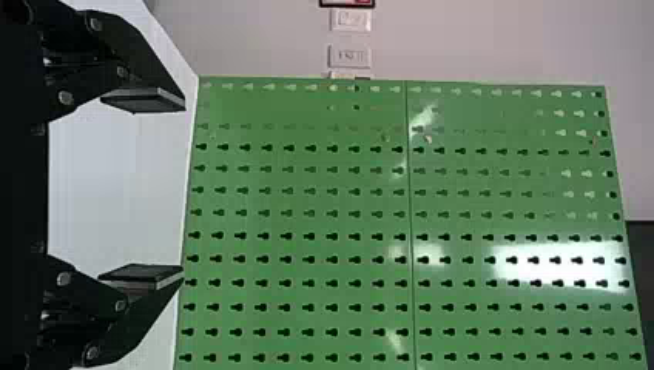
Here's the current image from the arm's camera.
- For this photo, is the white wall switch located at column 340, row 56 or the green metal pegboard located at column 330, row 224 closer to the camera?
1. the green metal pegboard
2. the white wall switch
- 1
